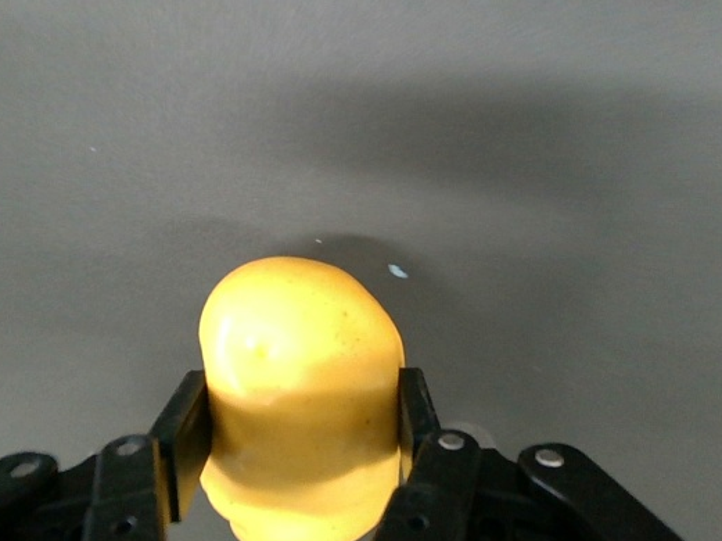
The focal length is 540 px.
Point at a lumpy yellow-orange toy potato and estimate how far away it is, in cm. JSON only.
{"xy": [302, 353], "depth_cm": 13.4}
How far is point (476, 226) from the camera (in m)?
0.185
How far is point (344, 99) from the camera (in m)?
0.174
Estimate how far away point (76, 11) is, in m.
0.171
